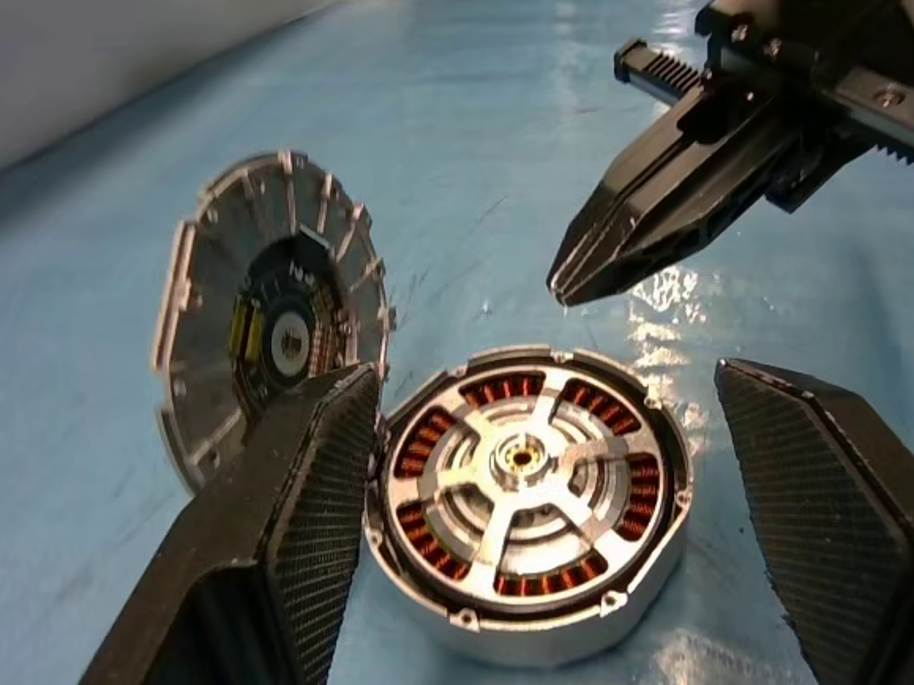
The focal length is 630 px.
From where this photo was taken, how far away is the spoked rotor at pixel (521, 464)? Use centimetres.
Maybe 18.1 centimetres.
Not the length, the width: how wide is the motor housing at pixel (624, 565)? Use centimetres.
Looks like 8.6 centimetres.
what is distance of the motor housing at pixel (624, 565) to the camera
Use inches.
About 6.1 inches.
